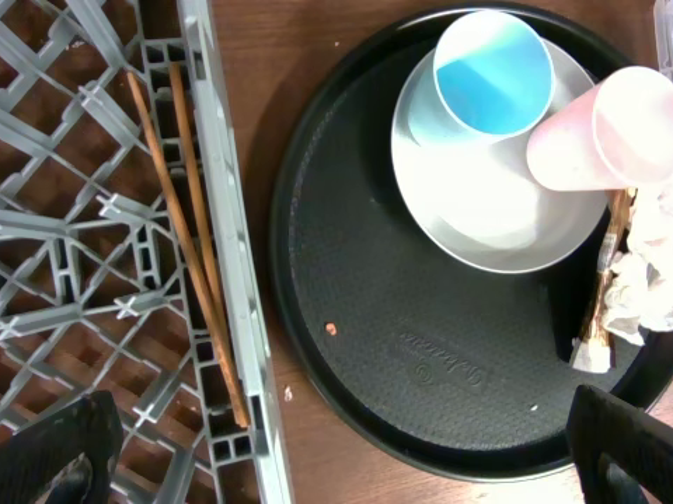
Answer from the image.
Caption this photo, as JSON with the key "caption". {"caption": "A black round tray with cups, a bowl and a brush, beside a grey plastic rack on a wooden table"}
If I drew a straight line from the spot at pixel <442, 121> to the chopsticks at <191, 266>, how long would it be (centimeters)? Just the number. 18.2
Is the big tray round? Yes, it's round.
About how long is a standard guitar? A standard full-size guitar is about one metre long.
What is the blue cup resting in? The white bowl.
